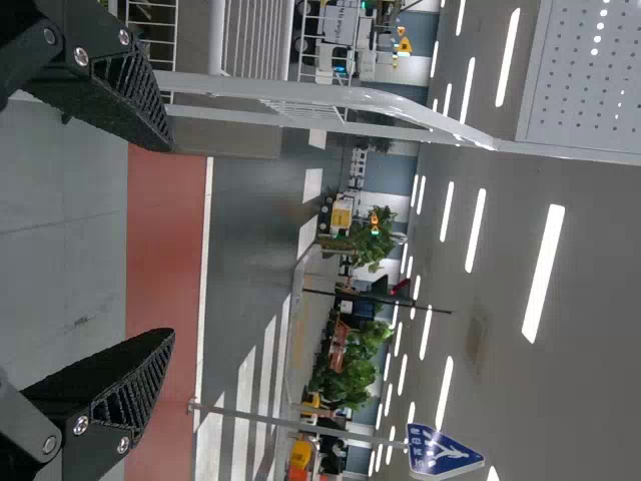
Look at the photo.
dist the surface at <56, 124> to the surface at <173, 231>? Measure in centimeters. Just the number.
100.1
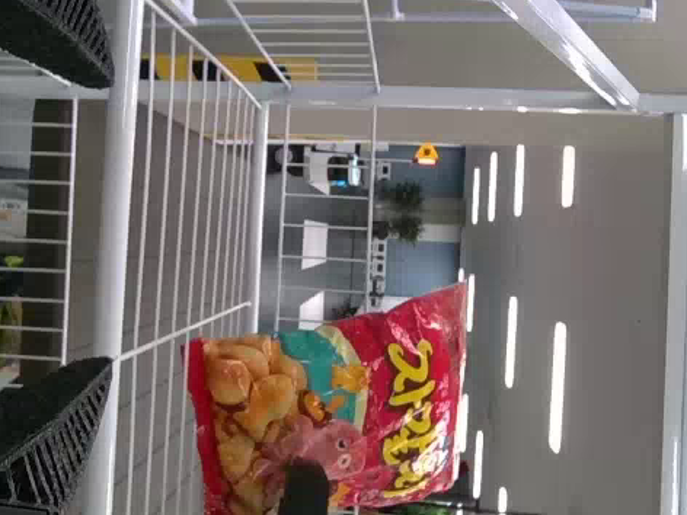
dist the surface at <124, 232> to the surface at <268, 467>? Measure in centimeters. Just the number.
21.2
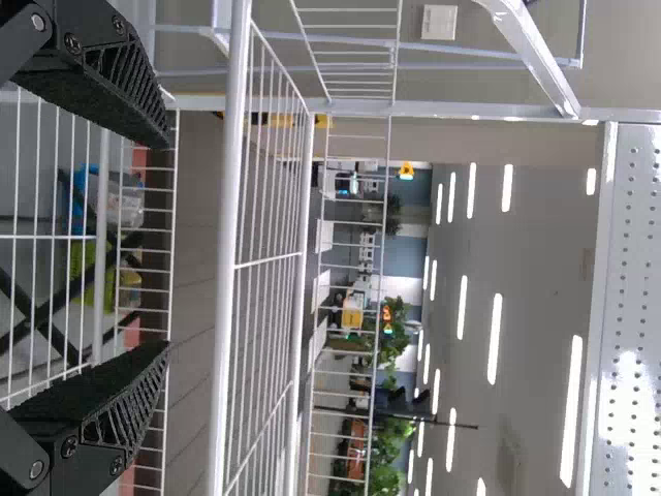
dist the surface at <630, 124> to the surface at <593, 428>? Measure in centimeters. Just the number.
35.3
